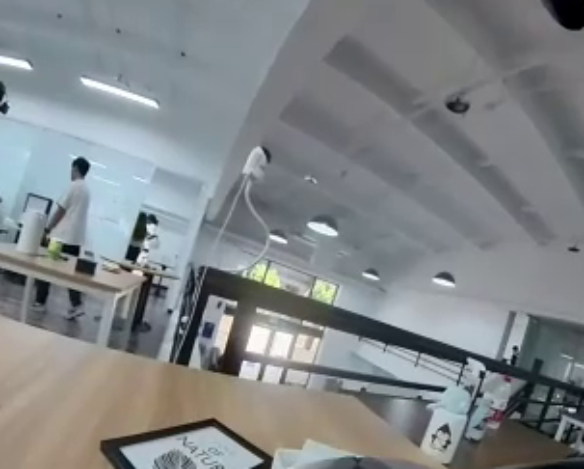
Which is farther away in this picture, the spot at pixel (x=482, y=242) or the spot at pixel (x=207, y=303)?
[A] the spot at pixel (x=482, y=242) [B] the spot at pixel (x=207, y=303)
A
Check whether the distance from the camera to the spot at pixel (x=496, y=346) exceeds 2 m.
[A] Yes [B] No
A
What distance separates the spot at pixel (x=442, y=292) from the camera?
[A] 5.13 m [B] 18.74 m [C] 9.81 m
A
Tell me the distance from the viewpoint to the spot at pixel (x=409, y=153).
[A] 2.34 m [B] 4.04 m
B
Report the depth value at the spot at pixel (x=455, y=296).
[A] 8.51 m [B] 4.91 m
B
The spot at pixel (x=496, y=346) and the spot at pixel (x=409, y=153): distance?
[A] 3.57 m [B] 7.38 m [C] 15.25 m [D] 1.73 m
A
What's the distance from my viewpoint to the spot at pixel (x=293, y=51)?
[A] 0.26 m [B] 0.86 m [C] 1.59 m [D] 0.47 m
C
